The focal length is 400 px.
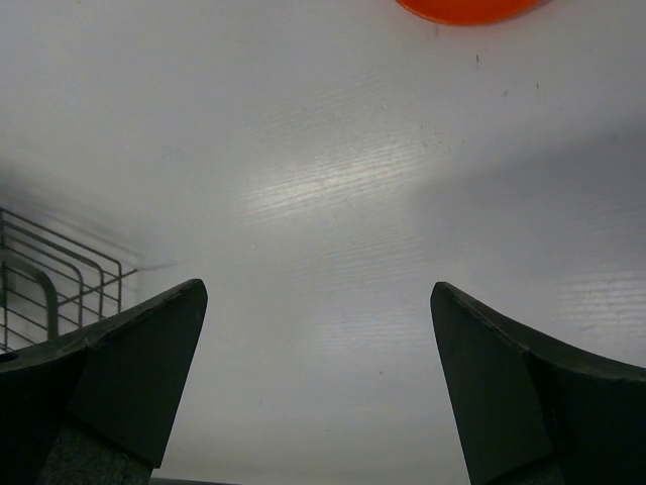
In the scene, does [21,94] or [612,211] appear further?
[21,94]

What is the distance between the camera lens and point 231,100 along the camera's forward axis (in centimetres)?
35.7

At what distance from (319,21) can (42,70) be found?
0.332 meters

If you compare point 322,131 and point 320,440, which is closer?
point 322,131

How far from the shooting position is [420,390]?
354mm

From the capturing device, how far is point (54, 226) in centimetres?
48.1

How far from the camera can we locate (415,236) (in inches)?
12.78

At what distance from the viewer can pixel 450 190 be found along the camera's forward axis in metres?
0.306

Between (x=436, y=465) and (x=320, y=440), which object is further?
(x=320, y=440)

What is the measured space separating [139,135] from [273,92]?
0.527ft

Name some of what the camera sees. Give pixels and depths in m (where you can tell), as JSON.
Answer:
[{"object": "table", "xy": [333, 182], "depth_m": 0.339}, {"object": "rack", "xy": [50, 274]}]

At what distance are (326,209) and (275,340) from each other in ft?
0.484

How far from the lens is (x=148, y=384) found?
106 millimetres

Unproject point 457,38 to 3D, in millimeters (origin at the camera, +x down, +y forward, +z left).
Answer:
(-143, 281, -90)

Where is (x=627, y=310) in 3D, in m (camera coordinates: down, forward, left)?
(0.051, 0.281, -0.212)

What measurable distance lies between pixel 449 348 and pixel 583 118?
0.734ft

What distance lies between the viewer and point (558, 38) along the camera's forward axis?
259mm

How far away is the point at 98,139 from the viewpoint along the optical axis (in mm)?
426
